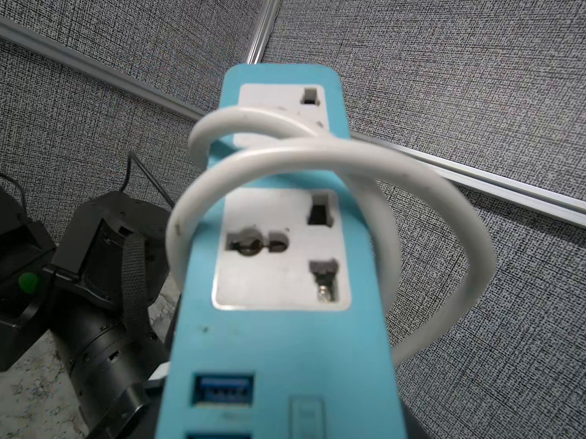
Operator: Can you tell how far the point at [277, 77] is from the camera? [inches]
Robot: around 4.0 inches
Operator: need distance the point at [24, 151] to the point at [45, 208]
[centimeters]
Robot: around 13.2 centimeters
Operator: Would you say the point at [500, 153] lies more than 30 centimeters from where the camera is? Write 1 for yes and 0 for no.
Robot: 1
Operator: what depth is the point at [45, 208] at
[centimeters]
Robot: around 61.2 centimeters
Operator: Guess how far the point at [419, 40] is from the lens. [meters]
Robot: around 0.553 meters
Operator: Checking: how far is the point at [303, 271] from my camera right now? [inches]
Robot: around 2.7 inches
